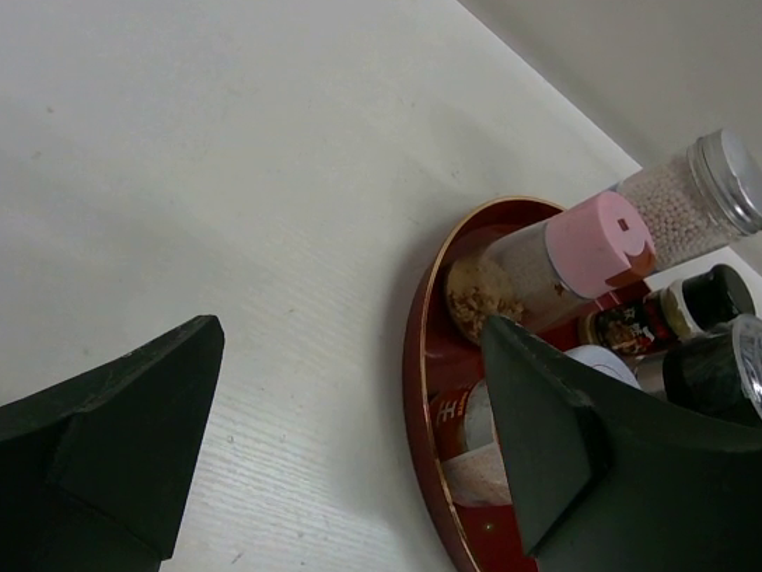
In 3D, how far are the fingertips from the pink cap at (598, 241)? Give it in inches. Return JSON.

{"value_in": 6.4}

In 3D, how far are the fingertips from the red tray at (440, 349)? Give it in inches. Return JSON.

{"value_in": 7.0}

